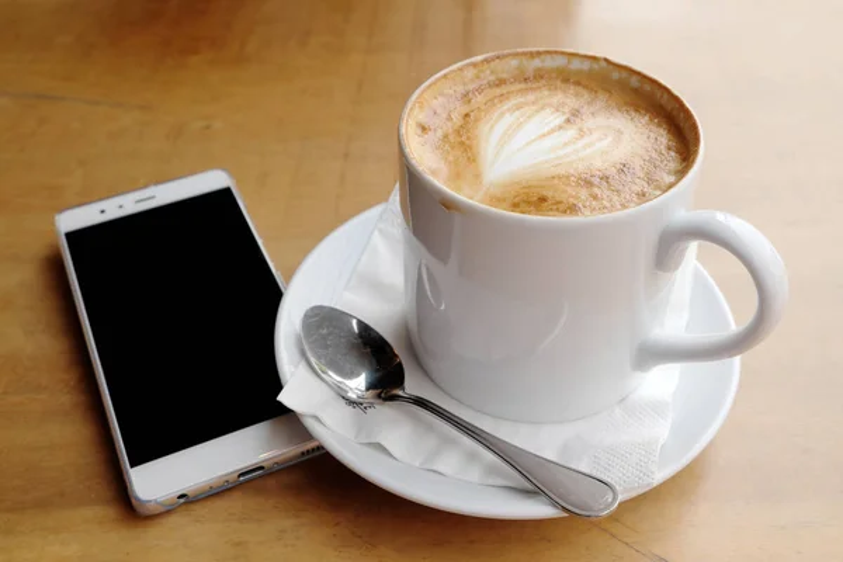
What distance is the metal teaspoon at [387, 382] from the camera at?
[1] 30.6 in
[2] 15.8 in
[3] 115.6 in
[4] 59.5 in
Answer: 2
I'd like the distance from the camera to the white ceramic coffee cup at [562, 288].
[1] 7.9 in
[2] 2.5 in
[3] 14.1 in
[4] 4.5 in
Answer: 3
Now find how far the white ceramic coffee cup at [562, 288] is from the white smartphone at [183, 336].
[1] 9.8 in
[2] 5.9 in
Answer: 2
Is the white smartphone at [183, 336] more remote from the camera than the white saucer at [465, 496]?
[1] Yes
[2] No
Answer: 1
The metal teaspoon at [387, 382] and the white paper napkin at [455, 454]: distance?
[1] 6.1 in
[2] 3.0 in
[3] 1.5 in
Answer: 3
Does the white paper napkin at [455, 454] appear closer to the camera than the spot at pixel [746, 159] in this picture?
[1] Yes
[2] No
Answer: 1
